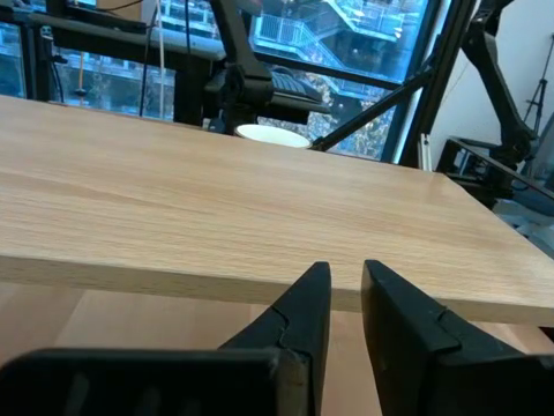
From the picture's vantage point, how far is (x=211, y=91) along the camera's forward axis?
2.477ft

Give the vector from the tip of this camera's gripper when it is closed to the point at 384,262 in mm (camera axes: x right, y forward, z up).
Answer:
(30, 63, -6)

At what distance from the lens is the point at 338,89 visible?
9.137 feet

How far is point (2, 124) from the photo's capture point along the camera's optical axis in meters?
0.24

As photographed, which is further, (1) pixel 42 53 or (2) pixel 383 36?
(2) pixel 383 36

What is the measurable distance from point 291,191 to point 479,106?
133.16 inches

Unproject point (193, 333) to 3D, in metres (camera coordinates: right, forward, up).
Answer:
(-0.066, 0.306, -0.101)

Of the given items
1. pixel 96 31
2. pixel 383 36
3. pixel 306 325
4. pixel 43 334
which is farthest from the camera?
pixel 383 36

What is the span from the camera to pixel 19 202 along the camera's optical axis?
164 millimetres

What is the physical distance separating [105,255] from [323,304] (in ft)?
0.32

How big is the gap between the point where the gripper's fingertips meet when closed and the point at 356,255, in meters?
0.07

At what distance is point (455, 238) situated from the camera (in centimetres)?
21.2

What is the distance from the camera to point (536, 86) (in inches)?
112.90

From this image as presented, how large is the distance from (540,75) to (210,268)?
3.63 meters

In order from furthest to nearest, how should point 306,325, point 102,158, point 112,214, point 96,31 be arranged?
point 96,31 > point 102,158 > point 112,214 > point 306,325

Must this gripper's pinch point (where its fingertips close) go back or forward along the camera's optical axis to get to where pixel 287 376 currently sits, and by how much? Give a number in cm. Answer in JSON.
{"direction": "back", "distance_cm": 7.3}

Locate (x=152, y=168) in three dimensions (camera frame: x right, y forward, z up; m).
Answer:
(-0.071, 0.224, 0.023)

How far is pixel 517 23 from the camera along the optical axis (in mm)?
2716

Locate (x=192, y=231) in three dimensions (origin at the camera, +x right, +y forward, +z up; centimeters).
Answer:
(-3.7, 16.7, -1.0)

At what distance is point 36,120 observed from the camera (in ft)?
0.84

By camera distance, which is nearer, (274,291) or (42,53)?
(274,291)

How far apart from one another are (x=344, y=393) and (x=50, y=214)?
0.749 ft

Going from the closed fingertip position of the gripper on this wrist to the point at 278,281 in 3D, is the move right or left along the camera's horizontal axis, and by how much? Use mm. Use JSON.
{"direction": "left", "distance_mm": 20}

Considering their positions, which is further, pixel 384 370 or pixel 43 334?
pixel 43 334

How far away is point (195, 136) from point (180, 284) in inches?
7.04

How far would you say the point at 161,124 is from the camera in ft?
1.02

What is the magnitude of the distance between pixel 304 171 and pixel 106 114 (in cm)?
16.1
